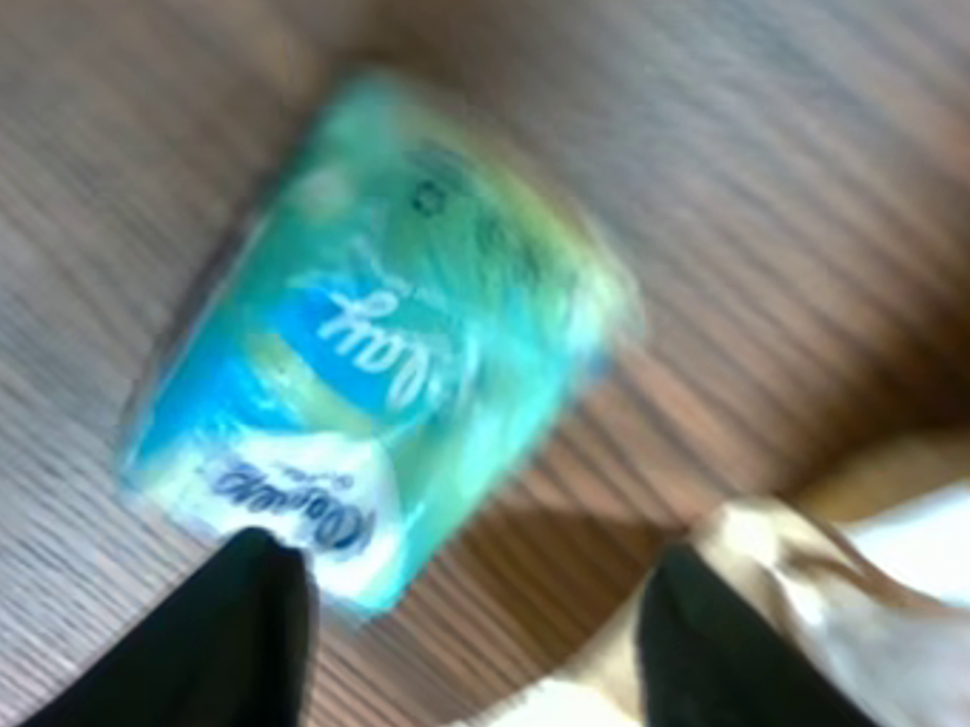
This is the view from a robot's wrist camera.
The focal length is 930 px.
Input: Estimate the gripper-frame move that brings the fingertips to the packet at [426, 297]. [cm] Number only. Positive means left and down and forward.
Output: [0.5, -1.1, 4.2]
